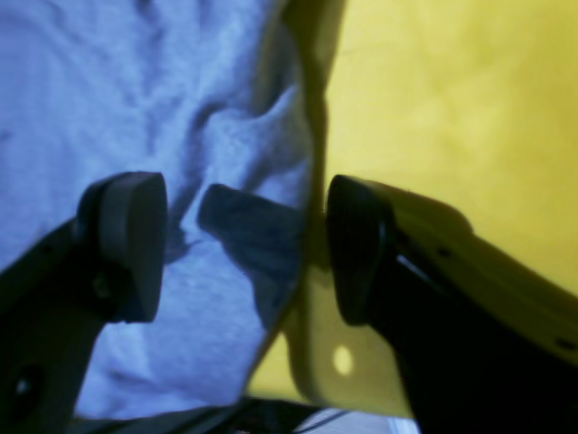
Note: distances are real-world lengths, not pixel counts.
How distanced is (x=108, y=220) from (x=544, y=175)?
0.322 ft

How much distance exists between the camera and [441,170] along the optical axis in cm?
9.7

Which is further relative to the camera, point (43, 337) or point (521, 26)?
point (521, 26)

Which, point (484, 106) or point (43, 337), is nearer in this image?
point (43, 337)

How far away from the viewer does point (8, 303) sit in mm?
55

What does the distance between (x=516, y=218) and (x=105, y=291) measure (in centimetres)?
9.8

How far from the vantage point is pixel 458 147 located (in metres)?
0.095

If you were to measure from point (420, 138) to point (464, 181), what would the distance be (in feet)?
0.051

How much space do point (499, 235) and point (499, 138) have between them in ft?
0.075

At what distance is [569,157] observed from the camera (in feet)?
0.276

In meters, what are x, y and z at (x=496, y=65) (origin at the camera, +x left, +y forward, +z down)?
(-0.048, 0.091, -0.036)

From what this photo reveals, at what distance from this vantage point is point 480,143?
0.304 ft

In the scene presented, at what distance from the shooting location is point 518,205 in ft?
0.292

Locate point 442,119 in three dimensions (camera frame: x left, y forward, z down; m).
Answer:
(-0.039, 0.097, -0.025)

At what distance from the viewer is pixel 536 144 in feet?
0.286

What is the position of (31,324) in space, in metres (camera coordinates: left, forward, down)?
(0.047, 0.059, 0.020)

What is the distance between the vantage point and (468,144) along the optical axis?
0.094 meters

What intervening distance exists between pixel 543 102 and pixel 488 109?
0.010 meters

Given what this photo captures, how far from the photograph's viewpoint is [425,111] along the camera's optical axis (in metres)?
0.099

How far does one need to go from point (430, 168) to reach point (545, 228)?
28mm
